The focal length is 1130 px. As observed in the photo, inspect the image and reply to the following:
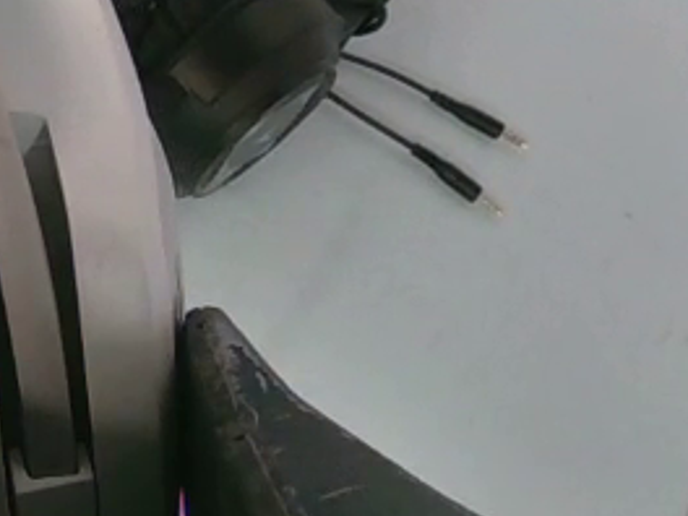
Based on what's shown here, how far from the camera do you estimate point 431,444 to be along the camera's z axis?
18.55 inches

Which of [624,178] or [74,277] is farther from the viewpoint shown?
[624,178]

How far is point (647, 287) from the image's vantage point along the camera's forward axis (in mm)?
532

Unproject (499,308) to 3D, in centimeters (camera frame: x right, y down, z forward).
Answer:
(6.1, 2.1, 50.1)

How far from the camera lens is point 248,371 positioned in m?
0.117

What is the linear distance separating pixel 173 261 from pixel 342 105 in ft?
1.236

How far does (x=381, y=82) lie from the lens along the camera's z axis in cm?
50.9

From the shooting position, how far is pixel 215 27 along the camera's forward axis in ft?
1.237

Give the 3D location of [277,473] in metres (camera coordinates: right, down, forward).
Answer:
(-0.006, 0.017, 0.092)

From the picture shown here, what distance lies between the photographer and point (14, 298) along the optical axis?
0.112 metres

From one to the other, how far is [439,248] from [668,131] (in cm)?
13.5

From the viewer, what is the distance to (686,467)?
0.514 m

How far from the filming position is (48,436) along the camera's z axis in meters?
0.116

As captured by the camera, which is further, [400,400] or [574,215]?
[574,215]

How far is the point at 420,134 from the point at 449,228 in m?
0.043

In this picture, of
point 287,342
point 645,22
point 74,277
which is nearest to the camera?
point 74,277

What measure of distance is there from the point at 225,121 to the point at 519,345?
17.9 cm

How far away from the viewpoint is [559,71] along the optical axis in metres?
0.548

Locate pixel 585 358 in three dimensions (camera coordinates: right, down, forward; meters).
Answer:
(0.096, 0.041, 0.510)

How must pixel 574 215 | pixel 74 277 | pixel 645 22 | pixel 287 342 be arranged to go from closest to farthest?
pixel 74 277 < pixel 287 342 < pixel 574 215 < pixel 645 22

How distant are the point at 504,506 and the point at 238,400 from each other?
0.383 metres

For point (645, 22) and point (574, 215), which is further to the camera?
point (645, 22)

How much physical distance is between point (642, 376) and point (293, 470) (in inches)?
17.50
